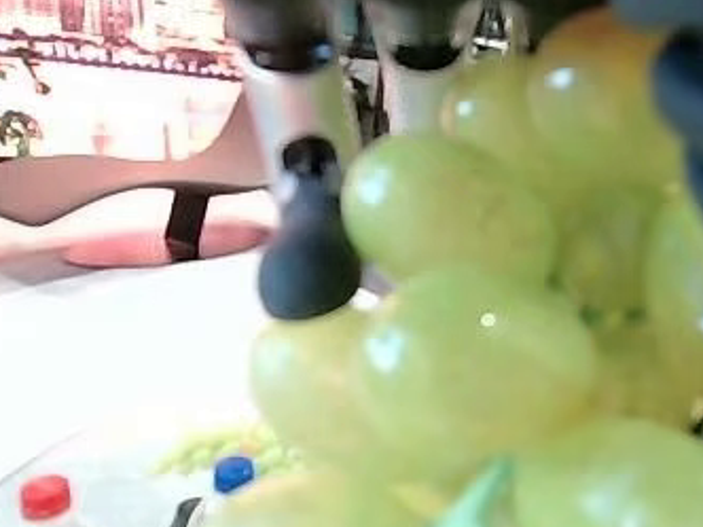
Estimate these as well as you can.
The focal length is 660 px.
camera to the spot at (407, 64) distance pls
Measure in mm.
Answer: 127
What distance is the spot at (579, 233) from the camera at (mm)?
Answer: 101
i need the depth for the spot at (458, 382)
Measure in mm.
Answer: 79
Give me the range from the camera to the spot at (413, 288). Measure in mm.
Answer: 86
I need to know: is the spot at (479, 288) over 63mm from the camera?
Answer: yes
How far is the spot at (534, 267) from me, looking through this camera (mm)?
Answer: 95
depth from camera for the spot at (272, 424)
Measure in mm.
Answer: 108
